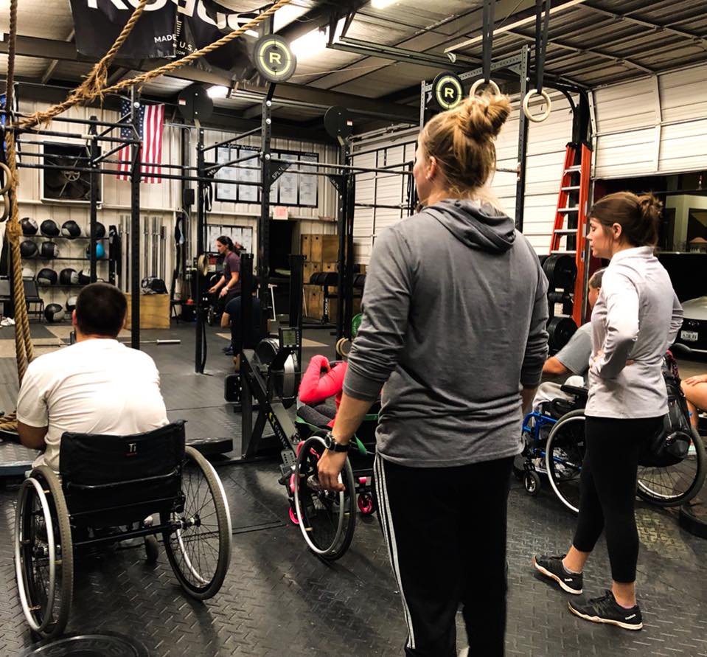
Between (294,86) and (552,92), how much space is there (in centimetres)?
378

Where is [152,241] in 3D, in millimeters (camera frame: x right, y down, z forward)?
(-3575, -1545, 11844)

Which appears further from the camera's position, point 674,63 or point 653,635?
point 674,63

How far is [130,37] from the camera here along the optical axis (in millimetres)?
5211

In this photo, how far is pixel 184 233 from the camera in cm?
960

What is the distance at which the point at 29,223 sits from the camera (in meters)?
10.5

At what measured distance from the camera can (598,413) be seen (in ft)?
6.82

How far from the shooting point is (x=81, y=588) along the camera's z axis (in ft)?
7.79

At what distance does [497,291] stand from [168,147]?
11.7 meters

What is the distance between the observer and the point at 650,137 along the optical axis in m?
8.12

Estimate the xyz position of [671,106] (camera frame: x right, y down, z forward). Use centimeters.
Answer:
(378, -264, 793)

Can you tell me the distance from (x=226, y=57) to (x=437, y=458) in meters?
5.42

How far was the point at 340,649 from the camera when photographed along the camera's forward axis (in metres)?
2.05

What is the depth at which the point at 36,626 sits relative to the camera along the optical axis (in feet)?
6.62

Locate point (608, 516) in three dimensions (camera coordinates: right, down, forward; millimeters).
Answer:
(806, 594, 2105)

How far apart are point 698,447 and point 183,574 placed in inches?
91.1

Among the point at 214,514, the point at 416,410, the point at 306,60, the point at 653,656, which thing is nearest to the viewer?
the point at 416,410

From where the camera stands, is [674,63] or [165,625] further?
[674,63]

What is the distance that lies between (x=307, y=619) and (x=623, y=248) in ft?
5.23

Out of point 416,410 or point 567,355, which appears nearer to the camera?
point 416,410

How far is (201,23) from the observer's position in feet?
18.3

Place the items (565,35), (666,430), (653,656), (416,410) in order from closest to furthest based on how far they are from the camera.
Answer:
(416,410) < (653,656) < (666,430) < (565,35)

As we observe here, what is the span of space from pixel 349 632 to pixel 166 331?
8.50m
